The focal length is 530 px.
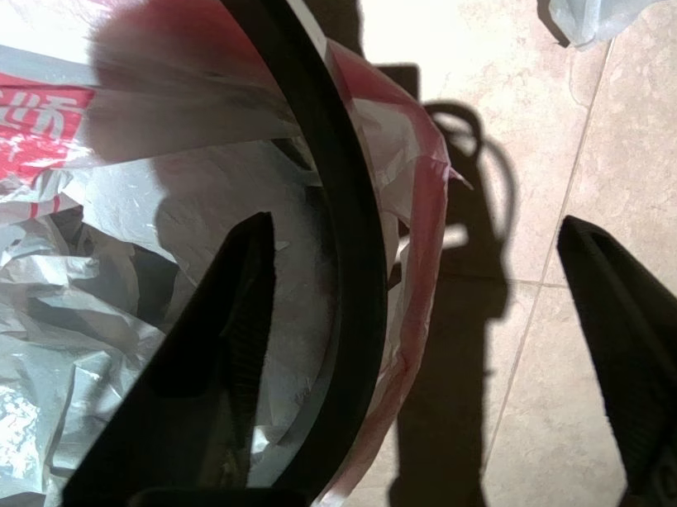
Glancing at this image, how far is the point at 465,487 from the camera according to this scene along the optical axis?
22.11 inches

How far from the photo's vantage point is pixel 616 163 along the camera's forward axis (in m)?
0.418

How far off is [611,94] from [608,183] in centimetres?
7.3

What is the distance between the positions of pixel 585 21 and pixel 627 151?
0.426 ft

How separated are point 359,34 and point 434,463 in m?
0.417

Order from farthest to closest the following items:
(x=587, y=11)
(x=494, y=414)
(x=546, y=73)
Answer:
1. (x=494, y=414)
2. (x=546, y=73)
3. (x=587, y=11)

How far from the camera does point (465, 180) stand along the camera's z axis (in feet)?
1.379

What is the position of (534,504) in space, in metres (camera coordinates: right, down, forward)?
(0.217, 0.279, 0.575)

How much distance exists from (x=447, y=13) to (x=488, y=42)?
3.7cm

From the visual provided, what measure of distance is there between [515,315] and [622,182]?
0.146 m

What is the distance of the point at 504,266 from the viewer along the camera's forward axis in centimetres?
45.5

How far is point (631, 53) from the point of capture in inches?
15.09

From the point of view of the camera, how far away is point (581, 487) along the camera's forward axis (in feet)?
1.860

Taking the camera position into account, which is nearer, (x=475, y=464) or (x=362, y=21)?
(x=362, y=21)

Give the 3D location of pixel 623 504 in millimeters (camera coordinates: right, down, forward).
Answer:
(324, 285, 582)

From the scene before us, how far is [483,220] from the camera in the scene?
436 millimetres

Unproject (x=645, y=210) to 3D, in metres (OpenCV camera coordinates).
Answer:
(0.262, -0.037, 0.437)

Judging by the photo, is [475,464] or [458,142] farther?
[475,464]

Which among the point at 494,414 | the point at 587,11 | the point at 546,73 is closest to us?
the point at 587,11

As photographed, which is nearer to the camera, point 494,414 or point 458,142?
point 458,142

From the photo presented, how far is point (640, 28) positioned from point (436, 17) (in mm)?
156

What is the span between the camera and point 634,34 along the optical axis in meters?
0.378

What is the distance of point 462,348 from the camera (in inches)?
19.26
